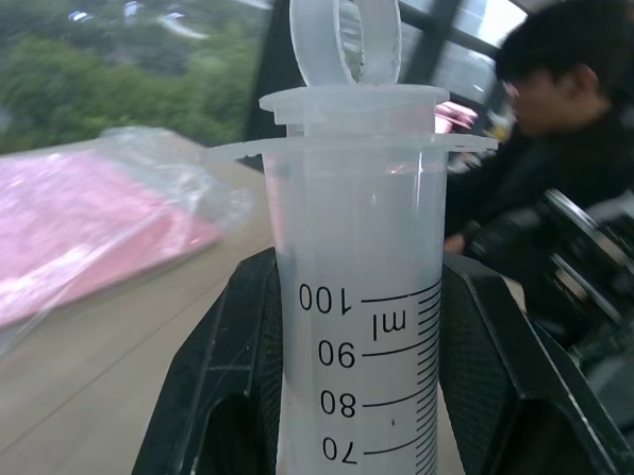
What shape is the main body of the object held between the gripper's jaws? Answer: It is a long, straight cylinder.
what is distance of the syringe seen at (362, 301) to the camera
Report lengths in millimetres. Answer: 76
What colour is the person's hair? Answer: Black
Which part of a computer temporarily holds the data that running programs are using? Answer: RAM
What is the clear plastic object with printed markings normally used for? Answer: Measuring and dispensing liquids
